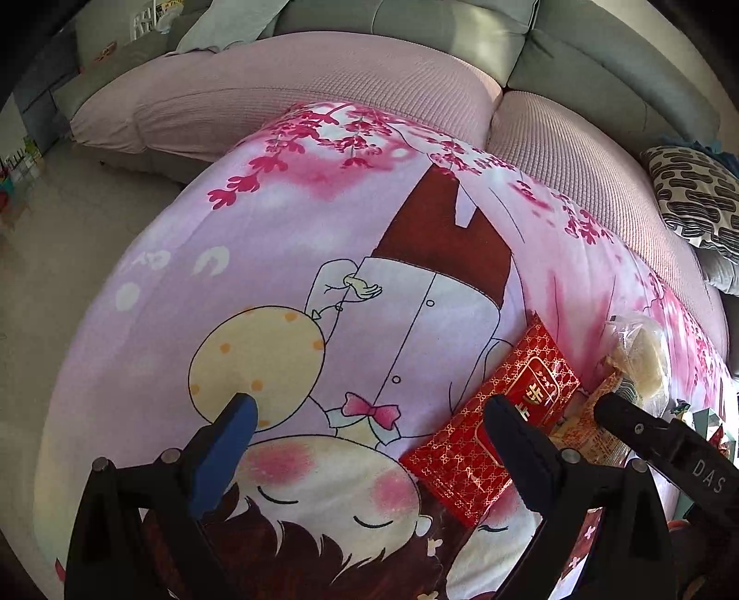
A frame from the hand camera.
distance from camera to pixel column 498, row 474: 11.8 cm
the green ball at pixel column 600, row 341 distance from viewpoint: not visible
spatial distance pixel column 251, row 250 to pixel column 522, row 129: 43.3 cm
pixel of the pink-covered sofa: column 300, row 97
